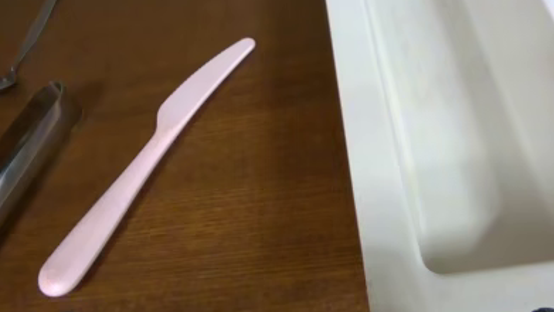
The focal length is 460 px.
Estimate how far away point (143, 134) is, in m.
0.26
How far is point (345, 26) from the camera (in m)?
0.20
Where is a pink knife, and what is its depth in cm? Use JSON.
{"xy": [74, 255], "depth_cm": 21.8}
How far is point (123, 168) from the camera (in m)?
0.25
